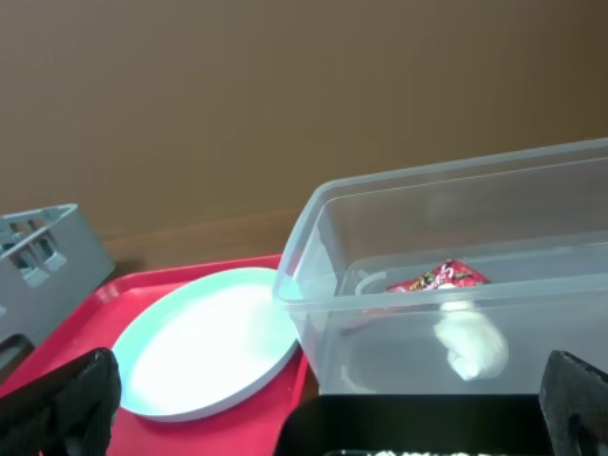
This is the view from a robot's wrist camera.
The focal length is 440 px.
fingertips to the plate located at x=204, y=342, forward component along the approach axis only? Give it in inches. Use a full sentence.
Along where the gripper points, the separation between its tips and the plate located at x=204, y=342 is 9.6 inches.
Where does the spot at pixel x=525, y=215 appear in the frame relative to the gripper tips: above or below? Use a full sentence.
The spot at pixel x=525, y=215 appears above the gripper tips in the frame.
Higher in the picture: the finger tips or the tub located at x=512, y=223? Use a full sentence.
The tub located at x=512, y=223 is higher in the picture.
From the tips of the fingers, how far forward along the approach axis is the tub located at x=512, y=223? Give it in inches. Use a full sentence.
The forward offset of the tub located at x=512, y=223 from the gripper's fingertips along the tool axis is 11.4 inches.
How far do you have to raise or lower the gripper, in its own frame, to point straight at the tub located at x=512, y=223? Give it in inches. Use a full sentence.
In the gripper's frame, the vertical correction needed to align with the tub located at x=512, y=223 is 4.2 inches down.
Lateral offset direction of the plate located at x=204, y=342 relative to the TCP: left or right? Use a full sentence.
Aligning the TCP with the plate located at x=204, y=342 requires a shift to the left.
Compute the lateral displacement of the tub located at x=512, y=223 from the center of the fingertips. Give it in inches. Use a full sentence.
Centering the tool tip on the tub located at x=512, y=223 calls for a sideways translation of 6.4 inches right.
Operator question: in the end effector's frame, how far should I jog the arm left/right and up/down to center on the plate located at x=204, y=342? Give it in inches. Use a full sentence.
The in-plane displacement from the gripper axis to the plate located at x=204, y=342 amounts to 4.6 inches left and 8.1 inches down.
